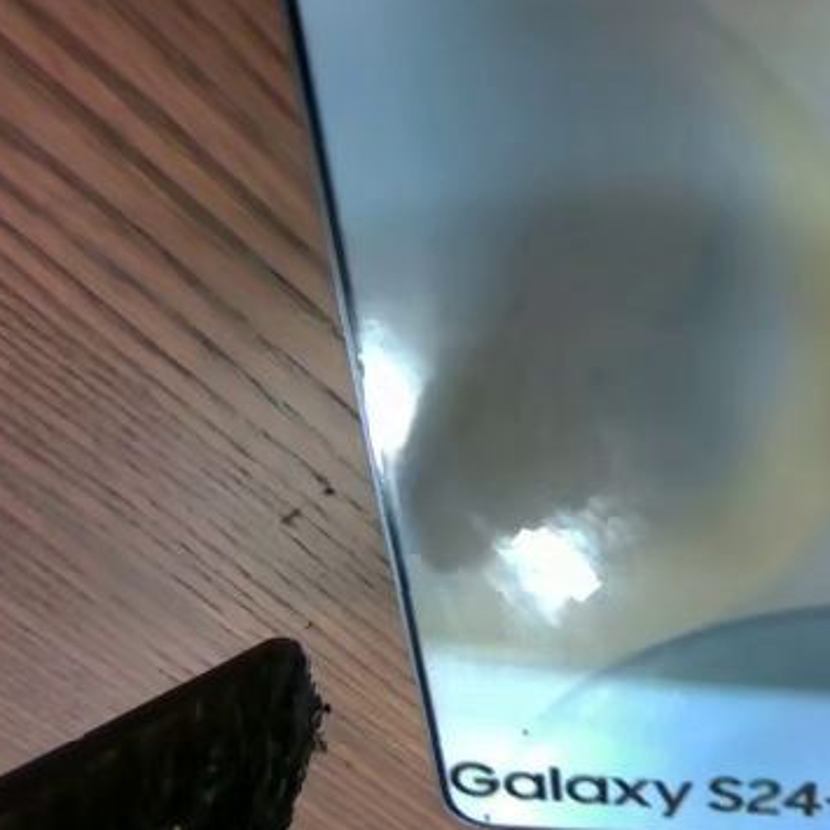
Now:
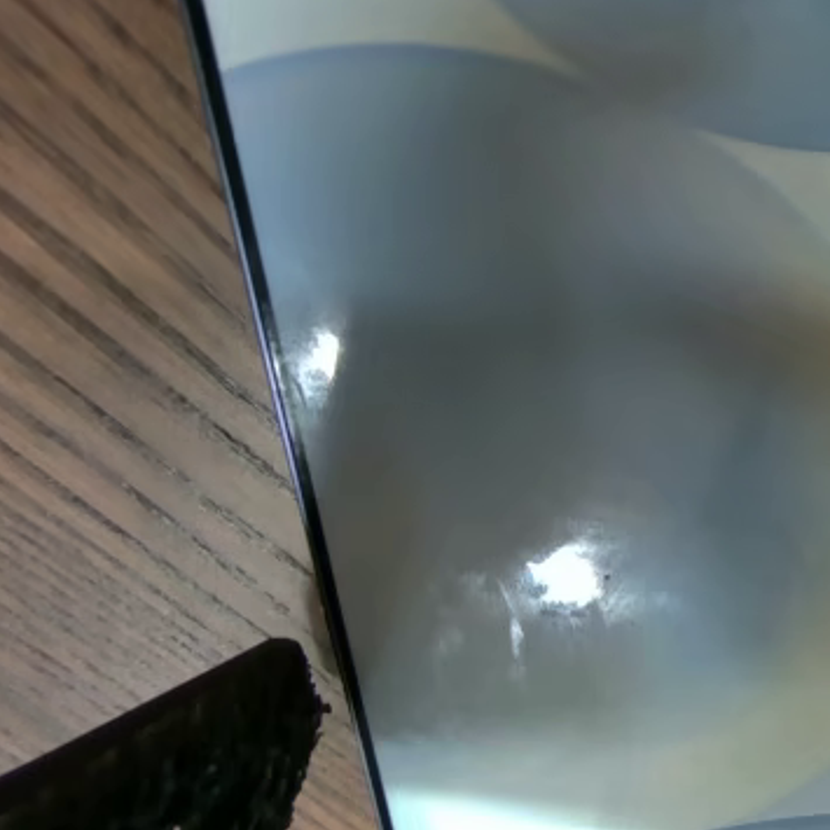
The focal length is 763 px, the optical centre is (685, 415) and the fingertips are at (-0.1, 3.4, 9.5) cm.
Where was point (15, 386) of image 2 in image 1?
[99, 235]
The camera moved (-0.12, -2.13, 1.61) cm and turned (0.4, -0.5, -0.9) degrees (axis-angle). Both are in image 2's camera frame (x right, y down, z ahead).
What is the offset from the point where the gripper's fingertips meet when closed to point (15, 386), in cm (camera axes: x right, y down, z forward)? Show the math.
Same point in image 1: (99, 235)
Lens distortion: small
With the camera's turn undone = (99, 235) rotated by (-0.4, 0.5, 0.9) degrees = (113, 233)
Disparity in y = 233 − 386 = -153 px
Pixels from centre = 233 − 415 = -182 px
Depth = (focal length × move down − pixels from centre × move ahead) ÷ disparity = (763 × (-2.13) − (-182) × 1.61) ÷ (-153) = (-1625.19 − (-293.02)) ÷ (-153) = -1332.17 ÷ (-153) = 8.7 cm
Right of the camera = (x − centre x) × depth ÷ focal length = (15 − 685) × 8.7 ÷ 763 = -7.6 cm
Down from the camera = (y − centre y) × depth ÷ focal length = (386 − 415) × 8.7 ÷ 763 = -0.3 cm
Offset = (right, down, depth) − fingertips = (-7.6, -0.3, 8.7) − (-0.1, 3.4, 9.5) = (-7.5, -3.7, -0.8) cm
Would closing now pinch that exact spot? no
